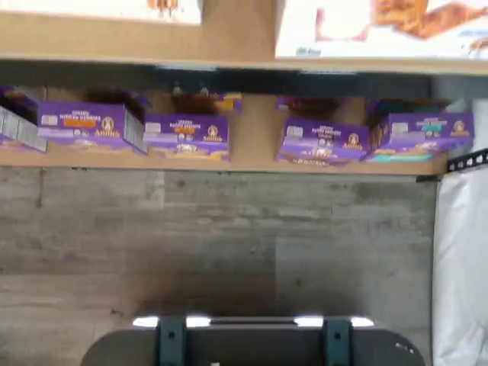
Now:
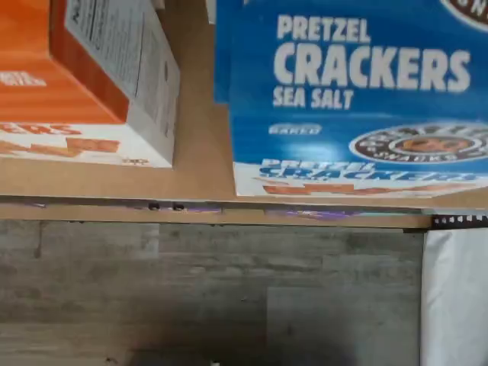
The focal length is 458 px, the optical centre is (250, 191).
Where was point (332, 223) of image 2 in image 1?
[344, 170]
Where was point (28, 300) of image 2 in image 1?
[30, 251]
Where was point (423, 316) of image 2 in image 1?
[435, 267]
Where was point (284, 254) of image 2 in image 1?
[293, 204]
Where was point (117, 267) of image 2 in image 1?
[122, 217]
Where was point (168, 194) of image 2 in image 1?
[196, 57]
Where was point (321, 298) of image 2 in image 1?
[331, 249]
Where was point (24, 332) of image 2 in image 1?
[26, 284]
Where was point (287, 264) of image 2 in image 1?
[296, 215]
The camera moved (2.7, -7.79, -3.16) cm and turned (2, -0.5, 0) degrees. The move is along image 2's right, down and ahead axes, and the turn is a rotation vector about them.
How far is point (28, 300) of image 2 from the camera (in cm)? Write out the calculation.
Same point in image 1: (30, 251)
Lens distortion: small
With the camera's turn undone = (30, 251) rotated by (-2, 0.5, 0) degrees = (34, 267)
Shift in y = 267 - 300 = -33 px
Pixels from centre = 267 - 191 = 76 px
Depth = (focal length * move down - pixels from centre * move ahead) / shift = (458 * (-7.79) - 76 * (-3.16)) / (-33) = (-3567.82 - (-240.16)) / (-33) = -3327.66 / (-33) = 100.8 cm
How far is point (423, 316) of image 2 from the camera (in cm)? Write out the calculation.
Same point in image 1: (435, 267)
Lens distortion: small
With the camera's turn undone = (435, 267) rotated by (-2, 0.5, 0) degrees = (441, 284)
Shift in y = 284 - 316 = -32 px
Pixels from centre = 284 - 191 = 93 px
Depth = (focal length * move down - pixels from centre * move ahead) / shift = (458 * (-7.79) - 93 * (-3.16)) / (-32) = (-3567.82 - (-293.88)) / (-32) = -3273.94 / (-32) = 102.3 cm
